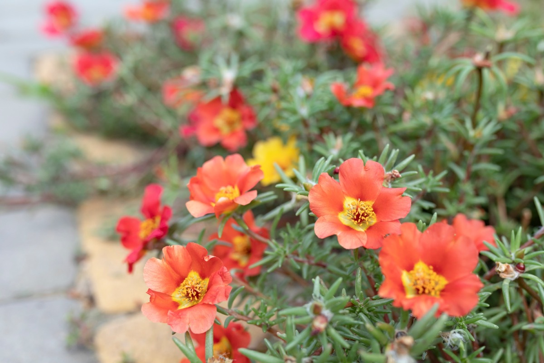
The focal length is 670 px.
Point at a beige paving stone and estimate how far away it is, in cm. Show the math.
Position in the image: (109, 259)
Edge pixels: (92, 199), (124, 311)
Span in the image = √((124 − 92)² + (311 − 199)²) = 116 px
True span ≈ 7.4 cm
Distance = focal length × true span / span in the image = 670 × 7.4 / 116 = 42.7 cm
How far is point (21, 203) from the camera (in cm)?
47.8
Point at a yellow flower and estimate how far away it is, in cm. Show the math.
Position in the image: (274, 156)
Edge pixels: (250, 165), (296, 146)
Span in the image = √((296 − 250)² + (165 − 146)²) = 50 px
True span ≈ 3.0 cm
Distance = focal length × true span / span in the image = 670 × 3.0 / 50 = 40.2 cm
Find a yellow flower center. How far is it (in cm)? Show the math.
Position in the image: (422, 281)
Edge pixels: (400, 278), (447, 283)
Span in the image = √((447 − 400)² + (283 − 278)²) = 47 px
True span ≈ 1.9 cm
Distance = focal length × true span / span in the image = 670 × 1.9 / 47 = 27.1 cm
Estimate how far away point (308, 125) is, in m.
0.38
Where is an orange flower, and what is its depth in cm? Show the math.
Position in the image: (430, 270)
Edge pixels: (381, 251), (479, 289)
Span in the image = √((479 − 381)² + (289 − 251)²) = 105 px
True span ≈ 4.3 cm
Distance = focal length × true span / span in the image = 670 × 4.3 / 105 = 27.4 cm
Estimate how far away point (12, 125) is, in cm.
57.0
